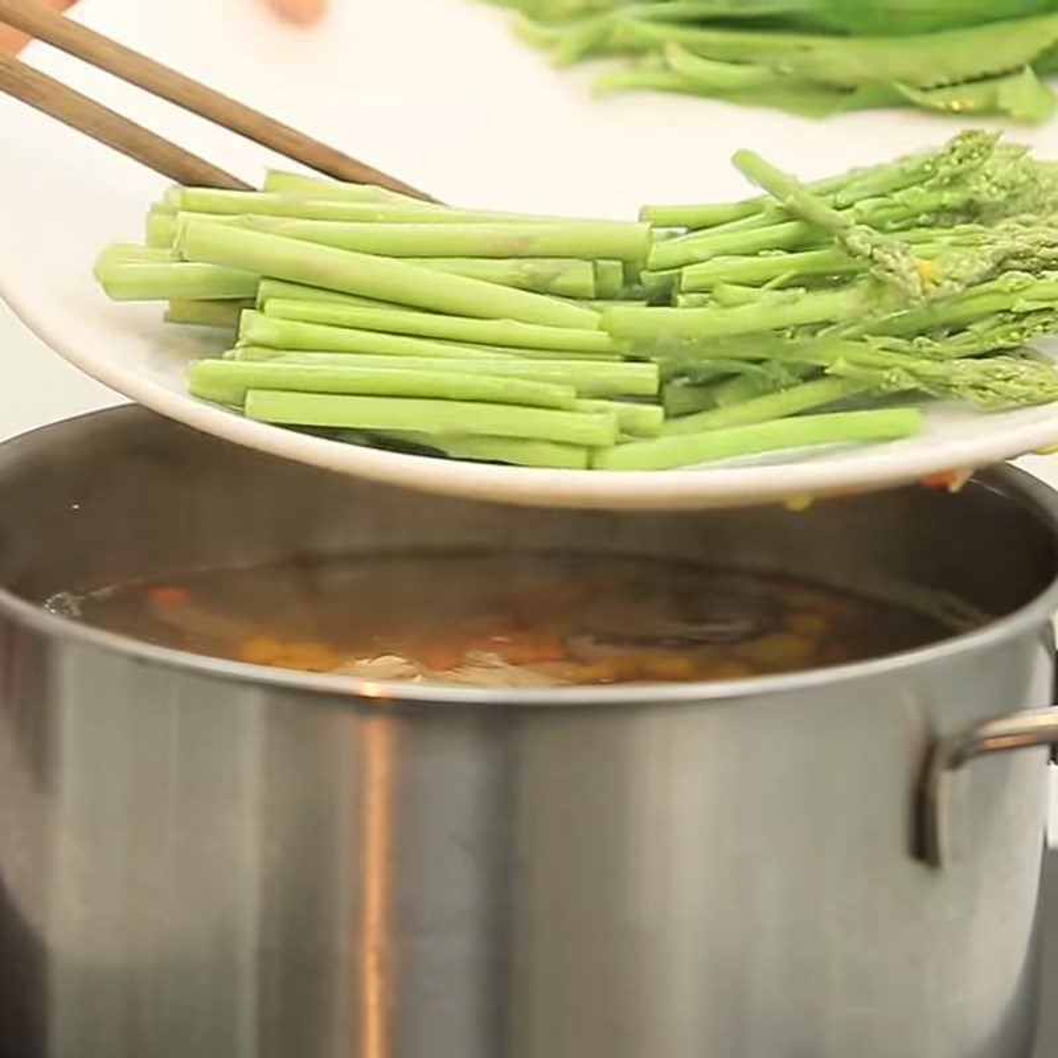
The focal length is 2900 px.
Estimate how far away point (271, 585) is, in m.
0.707
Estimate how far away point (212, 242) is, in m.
0.604
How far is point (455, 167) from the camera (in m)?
0.735
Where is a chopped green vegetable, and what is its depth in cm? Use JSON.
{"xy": [368, 384], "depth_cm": 58.6}
